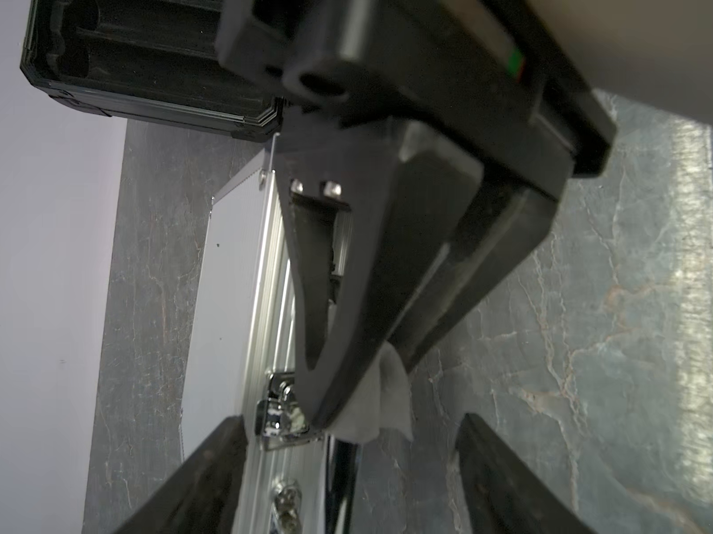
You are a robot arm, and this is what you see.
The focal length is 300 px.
camera depth of the chrome latch at (279,415):
105 millimetres
point (406,333) depth (from camera):
82 millimetres
distance to point (84,240) minus distance to point (152,41):
221 millimetres
point (159,203) depth estimate:
437 millimetres
depth of point (337,386):
77 millimetres
estimated depth of point (697,507):
158 millimetres
